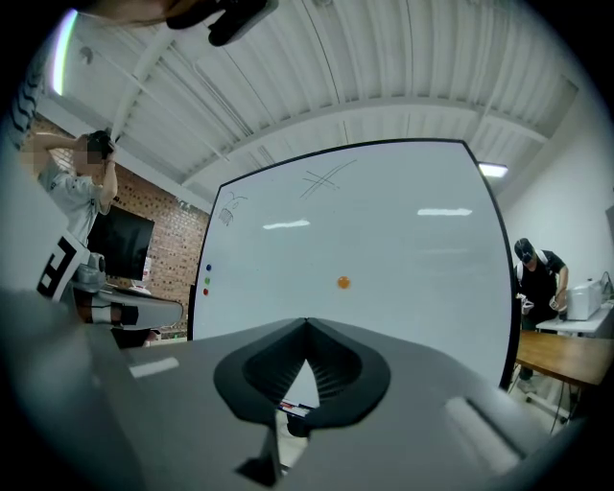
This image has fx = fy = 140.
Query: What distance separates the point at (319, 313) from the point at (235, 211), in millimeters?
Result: 559 mm.
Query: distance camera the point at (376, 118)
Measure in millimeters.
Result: 1449 mm.
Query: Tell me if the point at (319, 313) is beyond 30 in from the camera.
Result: No.
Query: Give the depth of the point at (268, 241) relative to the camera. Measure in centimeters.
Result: 49.6 cm.
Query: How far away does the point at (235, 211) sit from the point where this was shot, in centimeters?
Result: 61.9 cm.
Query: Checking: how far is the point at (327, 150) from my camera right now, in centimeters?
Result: 53.9 cm.
